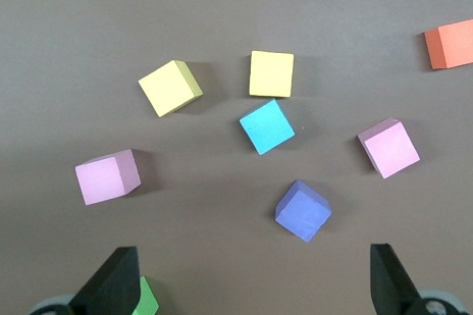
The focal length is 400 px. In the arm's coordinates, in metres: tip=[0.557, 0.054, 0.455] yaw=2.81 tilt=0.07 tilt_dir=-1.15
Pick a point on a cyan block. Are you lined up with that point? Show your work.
Cyan block: at (266, 125)
Where the gripper would land: (284, 130)
Error right in the image ≈ -0.025 m
Error up in the image ≈ 0.006 m
Image right, in the arm's axes = (cos(yaw), sin(yaw)) = (cos(2.81), sin(2.81)) = (-0.946, 0.326)
Image up, in the arm's axes = (-sin(yaw), cos(yaw)) = (-0.326, -0.946)
Move = error right * image right + error up * image up = -0.025 * (-0.946, 0.326) + 0.006 * (-0.326, -0.946) = (0.022, -0.014) m
Goal = tip + move = (0.557, 0.054) + (0.022, -0.014) = (0.579, 0.040) m
Length of the move = sqrt(0.022^2 + (-0.014)^2) = 0.026 m
Lined up (within 0.02 m)? 0.026 >= 0.02, so no
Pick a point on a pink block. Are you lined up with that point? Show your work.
Pink block: at (386, 143)
Where the gripper would land: (284, 130)
Error right in the image ≈ 0.145 m
Error up in the image ≈ -0.021 m
Image right, in the arm's axes = (cos(yaw), sin(yaw)) = (cos(2.81), sin(2.81)) = (-0.946, 0.326)
Image up, in the arm's axes = (-sin(yaw), cos(yaw)) = (-0.326, -0.946)
Move = error right * image right + error up * image up = 0.145 * (-0.946, 0.326) + (-0.021) * (-0.326, -0.946) = (-0.130, 0.067) m
Goal = tip + move = (0.557, 0.054) + (-0.130, 0.067) = (0.427, 0.121) m
Length of the move = sqrt((-0.130)^2 + 0.067^2) = 0.146 m
Lined up (within 0.02 m)? 0.146 >= 0.02, so no
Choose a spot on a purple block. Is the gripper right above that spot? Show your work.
Purple block: at (303, 211)
Where the gripper would land: (284, 130)
Error right in the image ≈ 0.026 m
Error up in the image ≈ -0.120 m
Image right, in the arm's axes = (cos(yaw), sin(yaw)) = (cos(2.81), sin(2.81)) = (-0.946, 0.326)
Image up, in the arm's axes = (-sin(yaw), cos(yaw)) = (-0.326, -0.946)
Move = error right * image right + error up * image up = 0.026 * (-0.946, 0.326) + (-0.120) * (-0.326, -0.946) = (0.015, 0.122) m
Goal = tip + move = (0.557, 0.054) + (0.015, 0.122) = (0.572, 0.176) m
Length of the move = sqrt(0.015^2 + 0.122^2) = 0.123 m
Lined up (within 0.02 m)? 0.123 >= 0.02, so no
